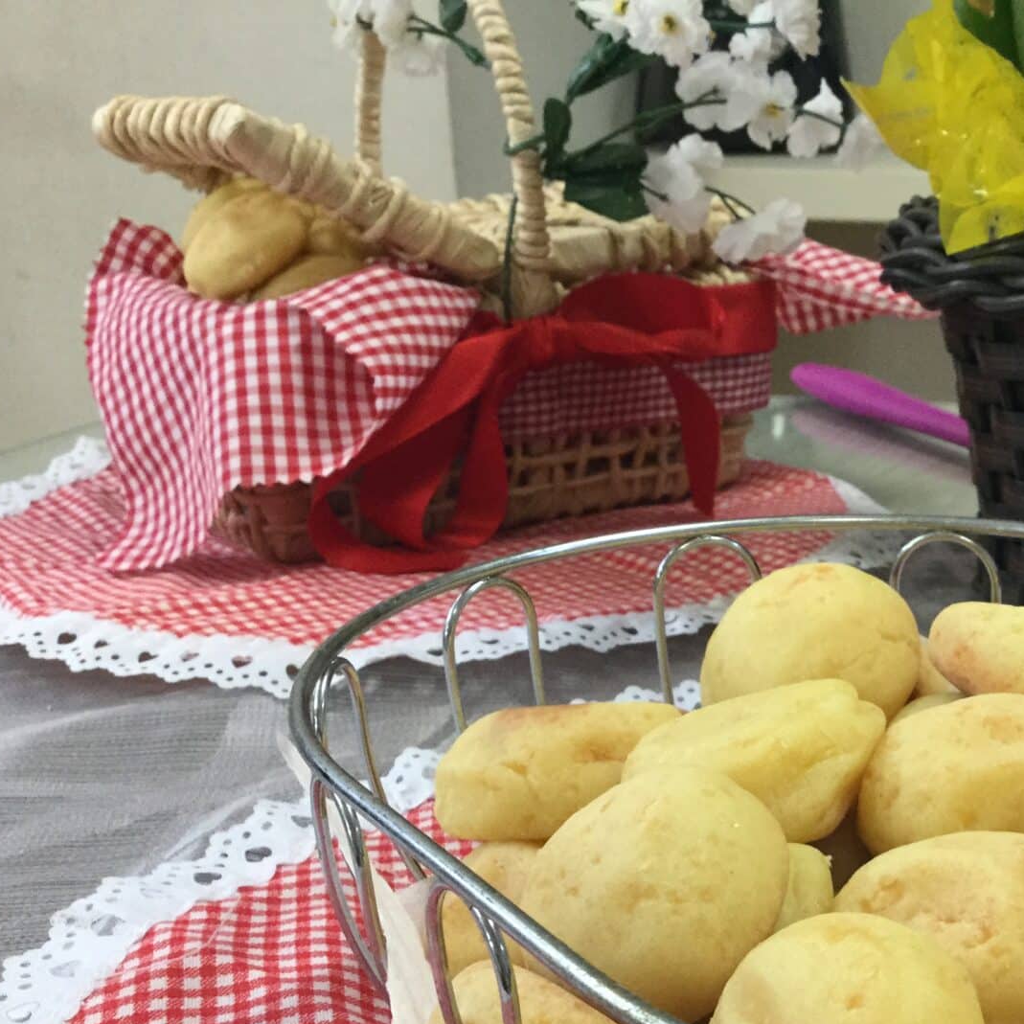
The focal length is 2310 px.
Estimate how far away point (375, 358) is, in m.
0.765
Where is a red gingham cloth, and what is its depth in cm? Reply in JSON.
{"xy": [333, 595], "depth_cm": 76.6}
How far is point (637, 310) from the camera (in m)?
0.832
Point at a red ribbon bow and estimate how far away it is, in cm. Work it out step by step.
Position in the image: (494, 375)
Endpoints: (314, 536), (765, 284)
Apparent span = sqrt((765 - 314)^2 + (536 - 284)^2) = 517 px
Physical span ≈ 18.0 cm
Depth = focal length * physical span / apparent span = 2310 * 18.0 / 517 = 80.4 cm
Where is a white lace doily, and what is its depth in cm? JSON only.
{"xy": [236, 658], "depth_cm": 71.0}
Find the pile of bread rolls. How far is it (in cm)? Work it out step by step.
Position in the image: (263, 243)
Endpoints: (180, 241), (365, 248)
Apparent span = sqrt((365 - 180)^2 + (248 - 241)^2) = 185 px
Physical span ≈ 6.4 cm
Depth = focal length * physical span / apparent span = 2310 * 6.4 / 185 = 79.9 cm
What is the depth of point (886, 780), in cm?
50.3
